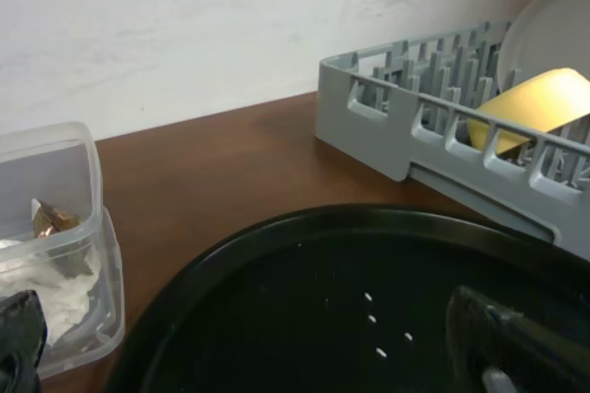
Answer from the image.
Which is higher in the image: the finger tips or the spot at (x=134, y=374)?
The finger tips.
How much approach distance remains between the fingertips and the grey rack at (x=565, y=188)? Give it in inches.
8.2 in.
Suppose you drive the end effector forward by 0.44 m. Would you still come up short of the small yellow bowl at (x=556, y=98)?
No.
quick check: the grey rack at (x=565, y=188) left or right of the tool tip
Right.
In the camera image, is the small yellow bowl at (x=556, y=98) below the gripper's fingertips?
No.
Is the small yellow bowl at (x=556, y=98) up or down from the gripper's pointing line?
Down.
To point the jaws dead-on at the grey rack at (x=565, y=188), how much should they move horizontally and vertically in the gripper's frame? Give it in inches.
Right 9.7 in, down 3.3 in.
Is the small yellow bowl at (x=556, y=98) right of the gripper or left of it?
Right.
